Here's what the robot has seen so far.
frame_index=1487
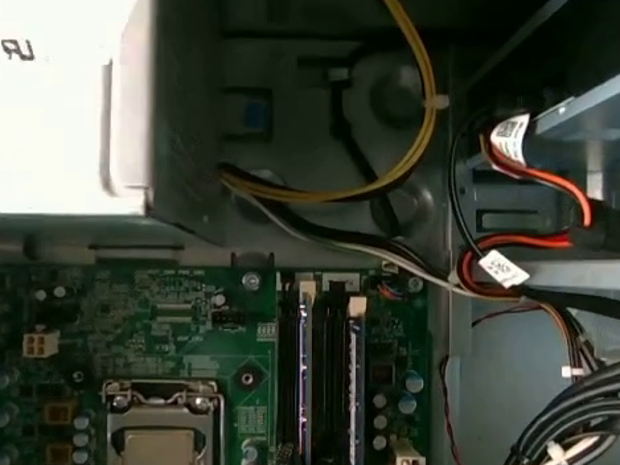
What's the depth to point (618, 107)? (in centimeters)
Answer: 15.5
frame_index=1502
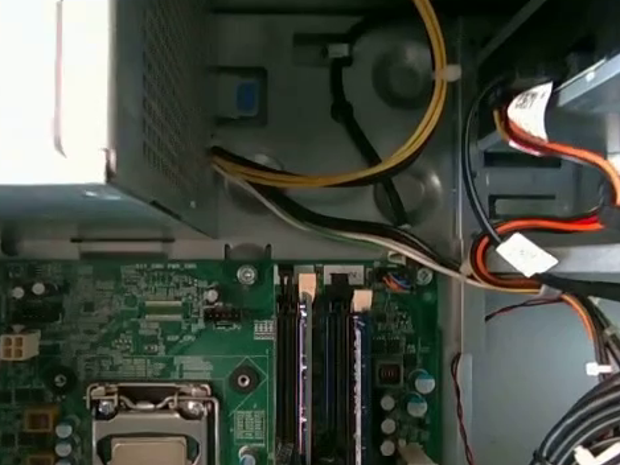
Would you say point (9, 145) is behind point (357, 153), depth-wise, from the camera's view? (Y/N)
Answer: N
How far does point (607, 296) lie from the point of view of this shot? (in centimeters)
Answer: 15.9
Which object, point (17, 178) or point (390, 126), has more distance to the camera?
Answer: point (390, 126)
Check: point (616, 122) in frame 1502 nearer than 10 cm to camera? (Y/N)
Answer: N
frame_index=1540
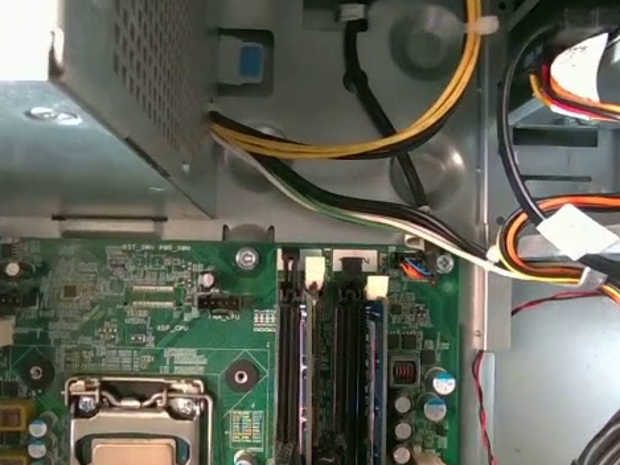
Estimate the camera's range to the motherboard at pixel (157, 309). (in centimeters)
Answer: 18.8
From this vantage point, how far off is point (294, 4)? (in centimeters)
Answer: 21.0
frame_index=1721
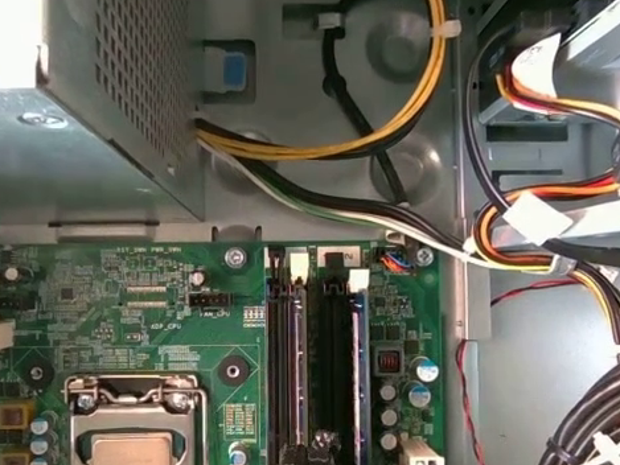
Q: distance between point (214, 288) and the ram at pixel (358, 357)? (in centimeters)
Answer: 6.0
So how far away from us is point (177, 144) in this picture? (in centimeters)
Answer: 15.4
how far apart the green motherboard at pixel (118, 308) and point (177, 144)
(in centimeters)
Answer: 7.6
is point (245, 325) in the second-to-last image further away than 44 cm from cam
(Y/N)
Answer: N
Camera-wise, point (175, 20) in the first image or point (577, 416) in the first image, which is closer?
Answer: point (175, 20) in the first image
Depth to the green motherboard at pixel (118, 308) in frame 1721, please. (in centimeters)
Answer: 19.5
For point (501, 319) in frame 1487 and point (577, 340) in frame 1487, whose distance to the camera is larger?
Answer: point (501, 319) in frame 1487
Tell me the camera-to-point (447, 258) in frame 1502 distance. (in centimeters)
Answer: 21.1
